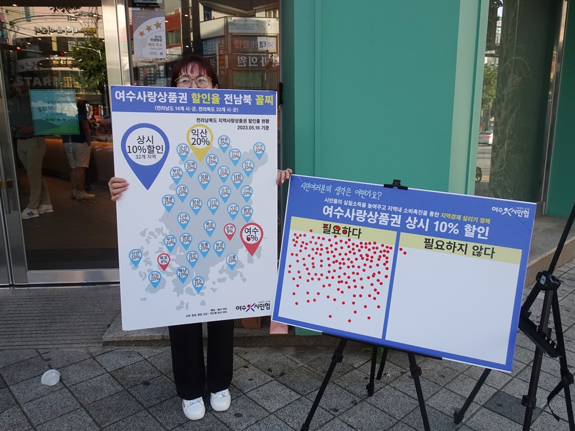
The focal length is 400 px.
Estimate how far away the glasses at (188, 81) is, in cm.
160.1
